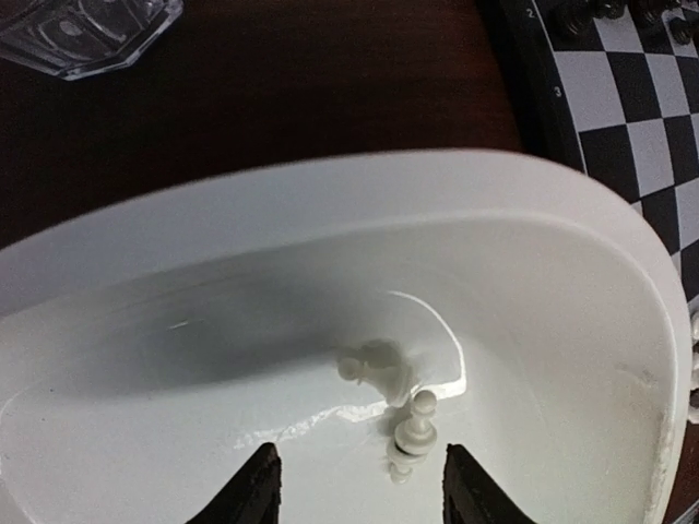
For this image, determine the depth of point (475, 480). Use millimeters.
I'd say 72mm.
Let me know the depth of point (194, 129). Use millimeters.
It's 105mm away.
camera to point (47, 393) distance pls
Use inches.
The depth is 4.1in.
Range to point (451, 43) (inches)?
Depth: 4.5in.
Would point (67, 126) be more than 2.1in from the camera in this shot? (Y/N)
Y
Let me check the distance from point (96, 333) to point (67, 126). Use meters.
Roughly 0.074m in a straight line.
